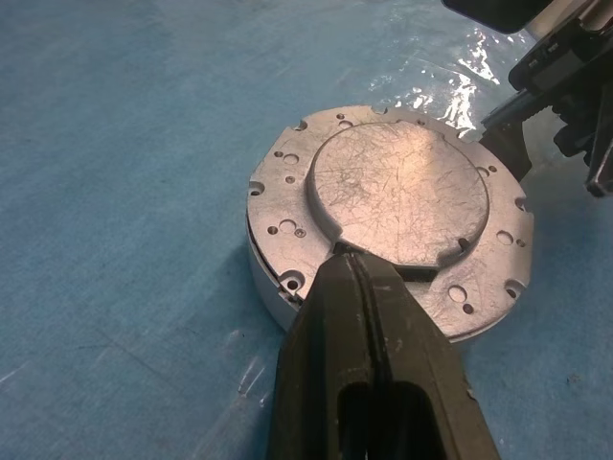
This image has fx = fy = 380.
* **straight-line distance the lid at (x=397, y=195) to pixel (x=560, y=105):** 4 inches
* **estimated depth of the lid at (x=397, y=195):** 4 inches
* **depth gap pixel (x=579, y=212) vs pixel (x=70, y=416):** 3 inches
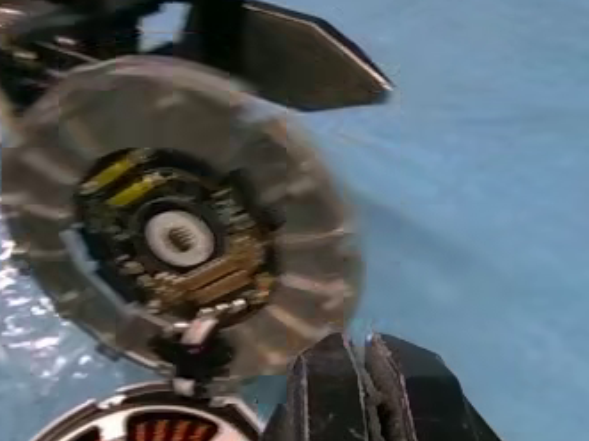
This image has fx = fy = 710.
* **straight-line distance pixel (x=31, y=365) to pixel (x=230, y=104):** 7 inches
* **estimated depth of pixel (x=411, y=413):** 3 inches
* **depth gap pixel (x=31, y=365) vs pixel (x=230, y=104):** 5 inches
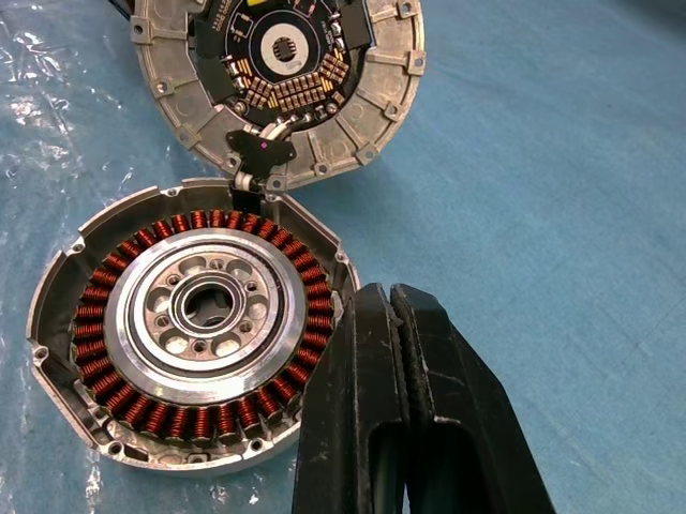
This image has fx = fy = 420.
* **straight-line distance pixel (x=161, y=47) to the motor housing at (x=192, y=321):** 4 inches
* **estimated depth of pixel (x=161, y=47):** 5 inches
